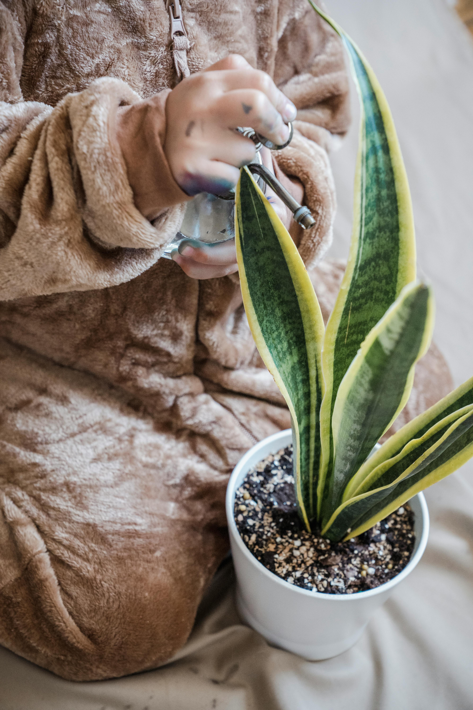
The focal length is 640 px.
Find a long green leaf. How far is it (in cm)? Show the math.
Position in the image: (283, 324)
Edge pixels: (246, 168), (308, 529)
Apparent size = √((308 - 246)² + (529 - 168)²) = 366 px
Real size ≈ 21.8 cm
Depth = focal length × real size / apparent size = 640 × 21.8 / 366 = 38.1 cm
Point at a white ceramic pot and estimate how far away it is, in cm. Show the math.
Position in the image: (296, 603)
Edge pixels: (228, 482), (352, 644)
Apparent size = √((352 - 228)² + (644 - 482)²) = 204 px
Real size ≈ 14.4 cm
Depth = focal length × real size / apparent size = 640 × 14.4 / 204 = 45.2 cm
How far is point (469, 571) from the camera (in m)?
0.570
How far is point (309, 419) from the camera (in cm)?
41.1
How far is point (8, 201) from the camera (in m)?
0.383
